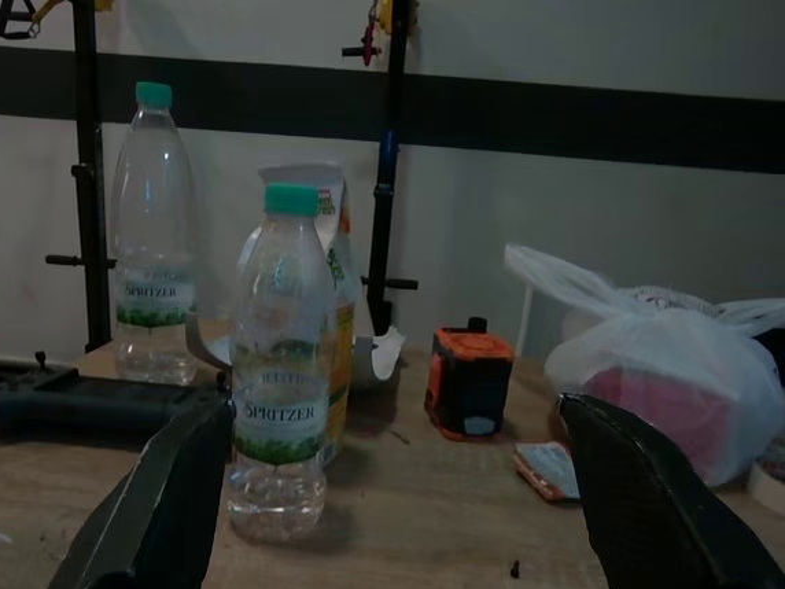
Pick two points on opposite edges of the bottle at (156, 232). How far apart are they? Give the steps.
Actual span ~ 6.8 cm
Edge pixels: (116, 234), (193, 232)
Span in the image = sqrt((193 - 116)**2 + (234 - 232)**2) = 77 px
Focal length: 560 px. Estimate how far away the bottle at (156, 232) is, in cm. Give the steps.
Distance = focal length * actual span / span in the image = 560 * 6.8 / 77 = 49.5 cm
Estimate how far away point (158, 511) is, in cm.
7.4
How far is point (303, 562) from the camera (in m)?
0.33
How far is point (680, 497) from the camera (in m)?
0.07
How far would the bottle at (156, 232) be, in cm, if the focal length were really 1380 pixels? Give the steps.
Distance = focal length * actual span / span in the image = 1380 * 6.8 / 77 = 121.9 cm
